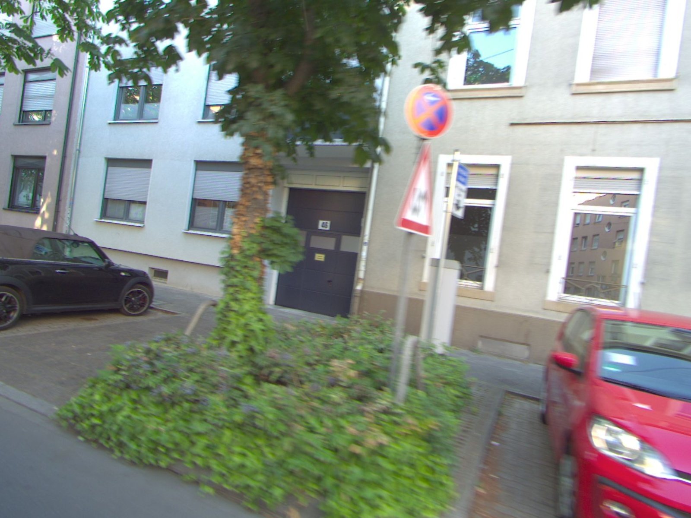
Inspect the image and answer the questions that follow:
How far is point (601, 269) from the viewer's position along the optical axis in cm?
806

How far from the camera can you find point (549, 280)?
26.8 feet

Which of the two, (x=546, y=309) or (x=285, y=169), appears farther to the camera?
(x=546, y=309)

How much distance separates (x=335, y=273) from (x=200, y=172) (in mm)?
4786

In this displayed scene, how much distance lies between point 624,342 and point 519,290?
515 centimetres

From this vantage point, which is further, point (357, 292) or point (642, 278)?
point (357, 292)

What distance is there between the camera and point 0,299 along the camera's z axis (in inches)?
236

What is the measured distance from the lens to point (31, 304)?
6.20m

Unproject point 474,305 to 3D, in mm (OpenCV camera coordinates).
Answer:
(2614, 902, 8670)

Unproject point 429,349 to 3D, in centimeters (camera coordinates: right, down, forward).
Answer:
(116, 119, 587)

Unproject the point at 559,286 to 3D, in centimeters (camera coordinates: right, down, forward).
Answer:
(402, 50, 811)

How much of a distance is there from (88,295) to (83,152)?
343 inches

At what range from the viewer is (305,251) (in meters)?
4.12

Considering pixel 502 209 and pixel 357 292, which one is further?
pixel 357 292

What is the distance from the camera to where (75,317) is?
7.35m

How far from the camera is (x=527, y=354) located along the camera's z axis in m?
8.21

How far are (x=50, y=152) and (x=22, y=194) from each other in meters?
2.77

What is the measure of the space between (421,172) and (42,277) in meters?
6.00

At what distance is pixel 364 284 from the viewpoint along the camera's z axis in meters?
9.62

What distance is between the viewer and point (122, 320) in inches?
301

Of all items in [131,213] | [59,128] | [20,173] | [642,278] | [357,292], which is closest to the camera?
[642,278]

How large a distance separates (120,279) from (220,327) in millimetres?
2025

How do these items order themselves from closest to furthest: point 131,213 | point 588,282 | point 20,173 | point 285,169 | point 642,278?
1. point 285,169
2. point 642,278
3. point 588,282
4. point 131,213
5. point 20,173
